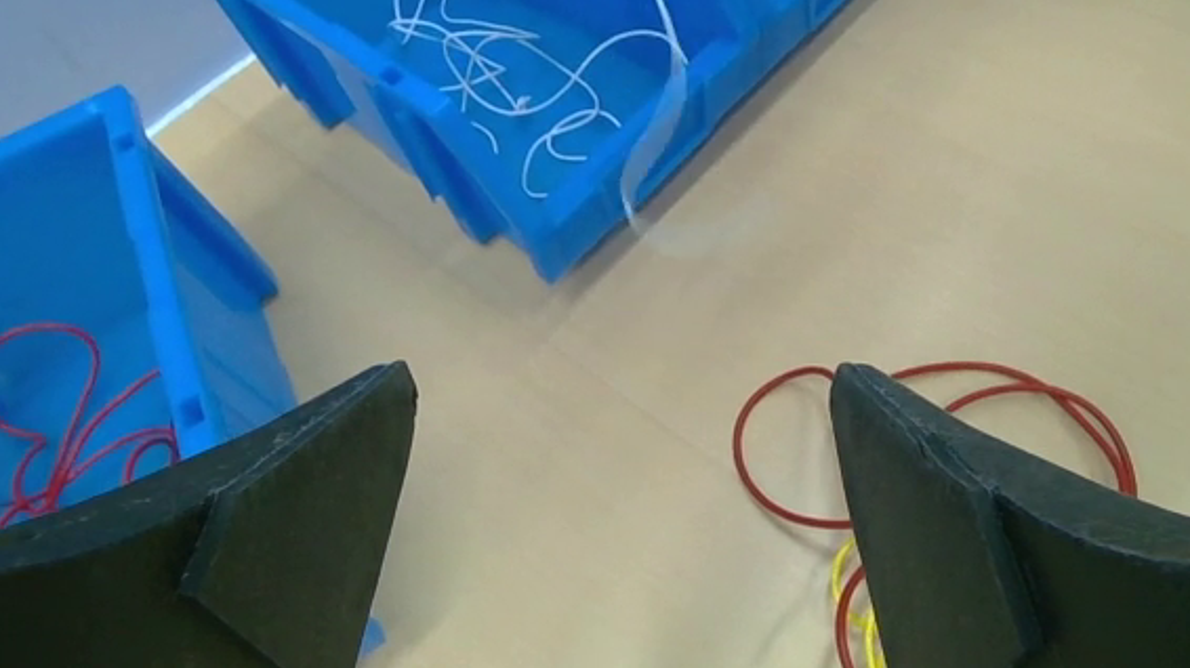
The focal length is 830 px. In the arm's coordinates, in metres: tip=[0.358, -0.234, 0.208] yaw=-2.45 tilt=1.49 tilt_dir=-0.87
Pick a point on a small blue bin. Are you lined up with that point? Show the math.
Small blue bin: pixel (97, 244)
Spot straight below the gripper: (721, 619)
Offset right in the picture ~ -0.269 m
Offset up in the picture ~ 0.157 m
Picture right, in the arm's axes = (cos(yaw), sin(yaw)) = (cos(-2.45), sin(-2.45)) = (-0.770, -0.638)
Picture up, in the arm's axes = (-sin(yaw), cos(yaw)) = (0.638, -0.770)
Move = offset right * picture right + offset up * picture up = -0.269 * (-0.770, -0.638) + 0.157 * (0.638, -0.770) = (0.307, 0.051) m
Goal = tip + move = (0.358, -0.234) + (0.307, 0.051) = (0.665, -0.183) m
Length of the move = sqrt(0.307**2 + 0.051**2) = 0.311 m
Lined up (within 0.02 m)? 0.311 >= 0.02, so no
